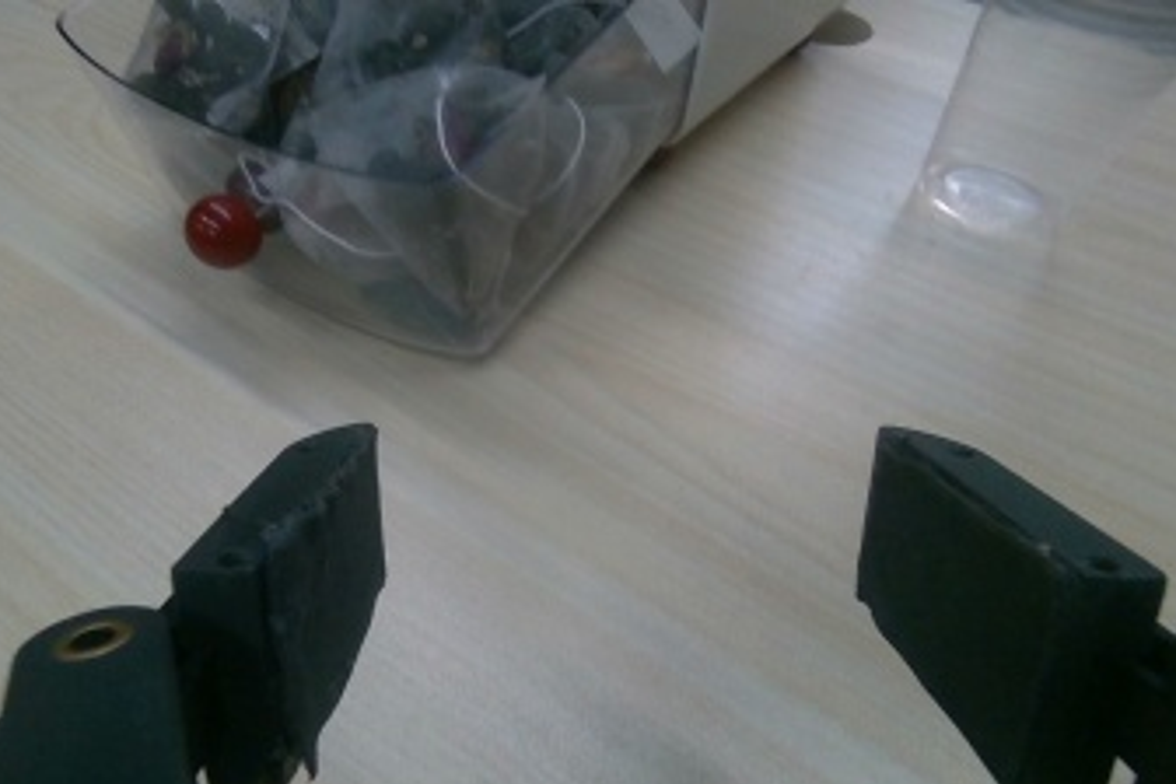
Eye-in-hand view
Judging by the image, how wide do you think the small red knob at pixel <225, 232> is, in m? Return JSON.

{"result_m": 0.016}

